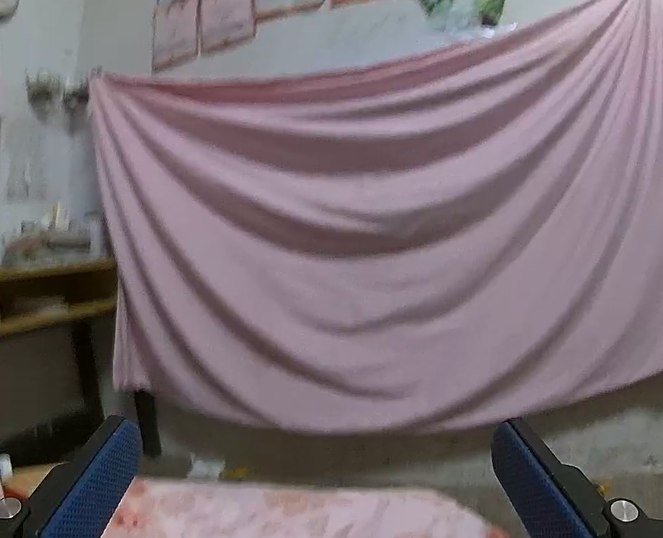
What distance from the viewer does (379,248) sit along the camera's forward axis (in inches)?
40.72

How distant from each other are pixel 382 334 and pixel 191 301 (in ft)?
1.72

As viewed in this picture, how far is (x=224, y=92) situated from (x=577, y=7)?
1049mm

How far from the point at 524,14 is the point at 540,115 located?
33.3 centimetres

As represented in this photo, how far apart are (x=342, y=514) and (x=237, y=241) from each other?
0.91 metres

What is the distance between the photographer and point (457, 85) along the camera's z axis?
0.95 metres

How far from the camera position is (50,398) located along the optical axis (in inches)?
47.44

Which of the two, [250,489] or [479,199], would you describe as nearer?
[250,489]

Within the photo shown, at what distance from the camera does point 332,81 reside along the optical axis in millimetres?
1028

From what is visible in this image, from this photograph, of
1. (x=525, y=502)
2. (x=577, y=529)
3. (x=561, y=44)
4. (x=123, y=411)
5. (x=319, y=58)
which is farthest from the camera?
(x=123, y=411)

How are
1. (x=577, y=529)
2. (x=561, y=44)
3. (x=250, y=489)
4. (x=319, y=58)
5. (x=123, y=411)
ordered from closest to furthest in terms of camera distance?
(x=577, y=529) < (x=250, y=489) < (x=561, y=44) < (x=319, y=58) < (x=123, y=411)

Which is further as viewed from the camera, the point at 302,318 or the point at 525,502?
the point at 302,318

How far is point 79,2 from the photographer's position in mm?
1289

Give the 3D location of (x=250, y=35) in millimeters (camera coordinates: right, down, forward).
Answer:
(-239, -726, 1143)

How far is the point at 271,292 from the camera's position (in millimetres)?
1088

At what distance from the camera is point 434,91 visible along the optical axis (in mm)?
965

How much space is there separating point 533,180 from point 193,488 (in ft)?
3.13

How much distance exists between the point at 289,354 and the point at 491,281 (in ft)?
1.75

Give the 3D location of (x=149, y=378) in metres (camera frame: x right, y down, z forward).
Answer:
(-0.560, 0.333, 1.180)

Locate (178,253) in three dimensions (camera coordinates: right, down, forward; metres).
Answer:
(-0.421, -0.047, 1.113)

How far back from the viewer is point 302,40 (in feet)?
3.62

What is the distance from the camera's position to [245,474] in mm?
1194

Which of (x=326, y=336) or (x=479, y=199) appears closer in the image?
(x=479, y=199)
